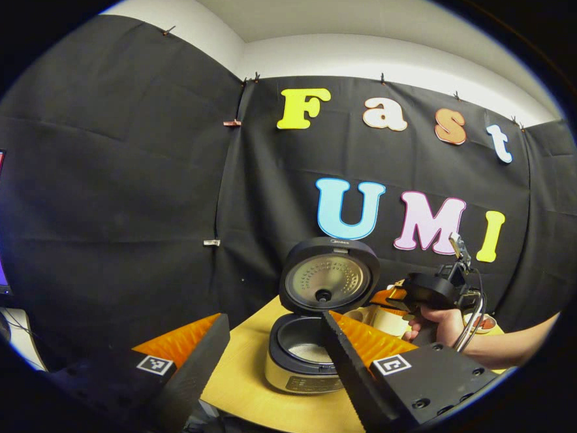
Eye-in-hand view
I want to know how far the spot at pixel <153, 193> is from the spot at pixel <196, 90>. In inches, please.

around 24.3in

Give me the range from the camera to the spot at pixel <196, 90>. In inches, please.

around 30.5in

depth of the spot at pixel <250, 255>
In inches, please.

around 43.4in

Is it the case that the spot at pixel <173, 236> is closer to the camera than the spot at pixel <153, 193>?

no

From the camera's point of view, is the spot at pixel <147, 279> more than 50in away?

no

